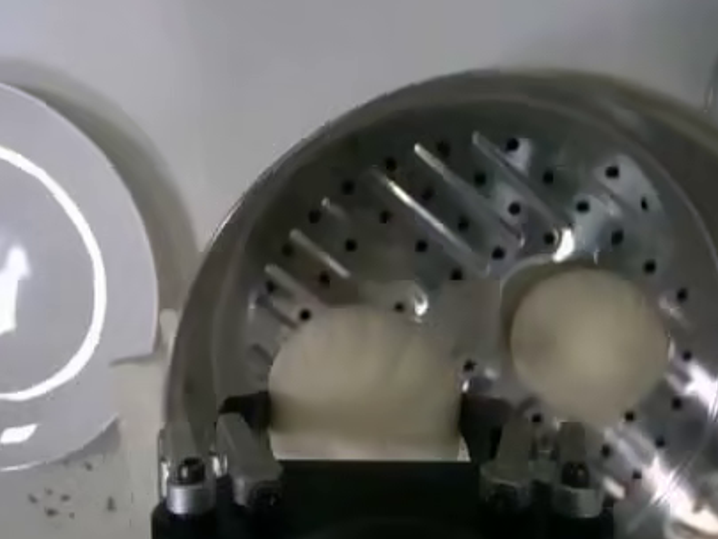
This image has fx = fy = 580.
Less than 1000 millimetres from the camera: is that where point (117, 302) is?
Yes.
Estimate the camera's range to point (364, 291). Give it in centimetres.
31.4 centimetres or so.
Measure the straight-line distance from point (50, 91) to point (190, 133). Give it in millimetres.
Around 111 millimetres, point to point.
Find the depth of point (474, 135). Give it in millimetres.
It's roughly 298 millimetres from the lens.
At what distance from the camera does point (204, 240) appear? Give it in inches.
It's roughly 18.0 inches from the lens.
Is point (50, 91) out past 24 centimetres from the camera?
Yes.
